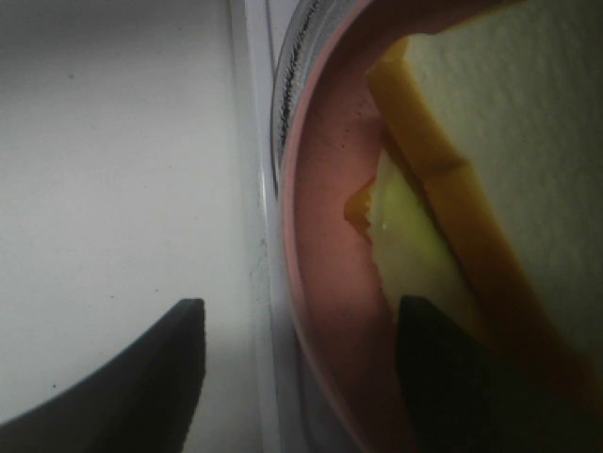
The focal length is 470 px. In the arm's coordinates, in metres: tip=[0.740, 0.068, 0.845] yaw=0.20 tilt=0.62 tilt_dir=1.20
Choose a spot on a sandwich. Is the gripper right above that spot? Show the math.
Sandwich: at (509, 113)
Where the gripper would land: (223, 311)
Offset right in the picture ≈ 0.057 m
Offset up in the picture ≈ 0.061 m
Picture right, in the arm's axes = (cos(yaw), sin(yaw)) = (cos(0.20), sin(0.20)) = (0.980, 0.199)
Picture up, in the arm's axes = (-sin(yaw), cos(yaw)) = (-0.199, 0.980)
Move = offset right * picture right + offset up * picture up = 0.057 * (0.980, 0.199) + 0.061 * (-0.199, 0.980) = (0.044, 0.071) m
Target = tip + move = (0.740, 0.068) + (0.044, 0.071) = (0.784, 0.139) m
Length of the move = sqrt(0.044^2 + 0.071^2) = 0.084 m
Lined up (within 0.02 m)? 0.084 >= 0.02, so no
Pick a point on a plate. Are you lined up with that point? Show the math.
Plate: at (330, 237)
Where the gripper would land: (223, 311)
Offset right in the picture ≈ 0.021 m
Offset up in the picture ≈ 0.027 m
Picture right, in the arm's axes = (cos(yaw), sin(yaw)) = (cos(0.20), sin(0.20)) = (0.980, 0.199)
Picture up, in the arm's axes = (-sin(yaw), cos(yaw)) = (-0.199, 0.980)
Move = offset right * picture right + offset up * picture up = 0.021 * (0.980, 0.199) + 0.027 * (-0.199, 0.980) = (0.015, 0.031) m
Target = tip + move = (0.740, 0.068) + (0.015, 0.031) = (0.755, 0.099) m
Length of the move = sqrt(0.015^2 + 0.031^2) = 0.034 m
Lined up (within 0.02 m)? 0.034 >= 0.02, so no
